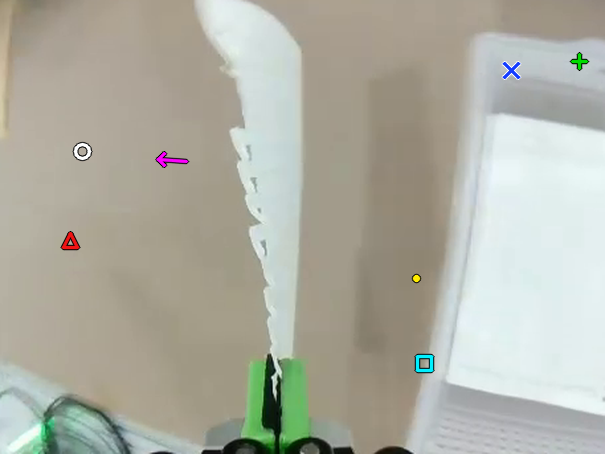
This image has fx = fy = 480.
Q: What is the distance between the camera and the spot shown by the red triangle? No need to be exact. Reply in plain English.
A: The spot shown by the red triangle sits 20 inches from the camera.
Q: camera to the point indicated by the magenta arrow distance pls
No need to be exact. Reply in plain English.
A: The range from the camera to the point indicated by the magenta arrow is 17 inches.
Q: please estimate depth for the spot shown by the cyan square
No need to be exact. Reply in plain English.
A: The spot shown by the cyan square lies at roughly 14 inches from the camera.
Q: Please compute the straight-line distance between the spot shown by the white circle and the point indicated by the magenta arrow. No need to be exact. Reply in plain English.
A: A string stretched from the spot shown by the white circle to the point indicated by the magenta arrow would measure 4 inches.
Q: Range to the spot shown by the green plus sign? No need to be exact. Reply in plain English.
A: The range from the camera to the spot shown by the green plus sign is 10 inches.
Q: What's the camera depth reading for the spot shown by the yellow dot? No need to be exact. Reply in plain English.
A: Looking through the camera, the spot shown by the yellow dot is about 14 inches away.
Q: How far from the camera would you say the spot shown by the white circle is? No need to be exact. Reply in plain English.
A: The spot shown by the white circle is at a depth of 19 inches.
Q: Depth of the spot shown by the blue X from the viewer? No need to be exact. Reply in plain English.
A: The spot shown by the blue X sits 12 inches from the camera.
